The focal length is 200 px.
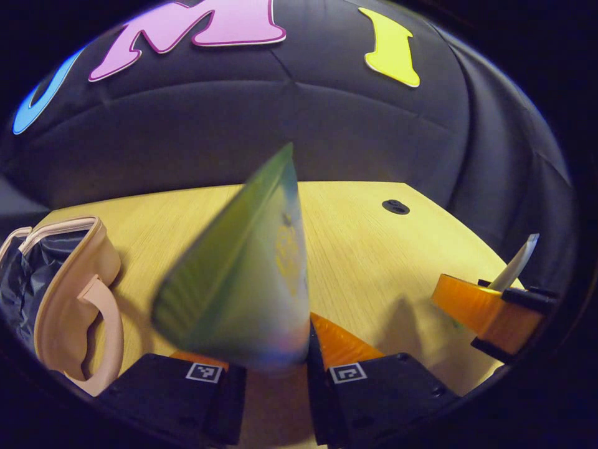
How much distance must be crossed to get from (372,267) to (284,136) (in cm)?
28.9

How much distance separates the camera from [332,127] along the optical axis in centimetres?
31.9

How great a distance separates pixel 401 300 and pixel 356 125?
1.099ft

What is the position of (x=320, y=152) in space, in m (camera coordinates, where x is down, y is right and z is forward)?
(-0.156, 0.044, 0.357)

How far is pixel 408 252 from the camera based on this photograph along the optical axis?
0.893 feet

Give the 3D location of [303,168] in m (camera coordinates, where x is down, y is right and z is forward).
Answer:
(-0.127, 0.011, 0.381)

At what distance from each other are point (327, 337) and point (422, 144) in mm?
492

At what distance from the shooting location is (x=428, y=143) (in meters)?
0.38

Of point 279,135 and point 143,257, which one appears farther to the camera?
point 279,135

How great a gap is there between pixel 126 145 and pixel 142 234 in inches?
7.73

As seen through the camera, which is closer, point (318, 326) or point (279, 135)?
point (318, 326)

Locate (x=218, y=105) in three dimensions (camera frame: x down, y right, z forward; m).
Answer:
(-0.230, -0.128, 0.258)

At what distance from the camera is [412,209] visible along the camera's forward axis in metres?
0.39

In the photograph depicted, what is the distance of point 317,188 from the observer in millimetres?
396

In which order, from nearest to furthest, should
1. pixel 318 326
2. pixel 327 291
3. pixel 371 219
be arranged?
pixel 318 326 → pixel 327 291 → pixel 371 219

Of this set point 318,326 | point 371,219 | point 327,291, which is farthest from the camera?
point 371,219

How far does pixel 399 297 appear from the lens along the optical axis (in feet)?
0.67

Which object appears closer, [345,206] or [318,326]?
[318,326]

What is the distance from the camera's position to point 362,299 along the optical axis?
197mm

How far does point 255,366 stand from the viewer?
0.07 metres

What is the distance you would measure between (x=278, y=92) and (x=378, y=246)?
330 millimetres

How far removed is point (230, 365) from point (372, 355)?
0.226 feet

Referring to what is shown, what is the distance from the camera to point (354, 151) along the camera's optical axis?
0.37m
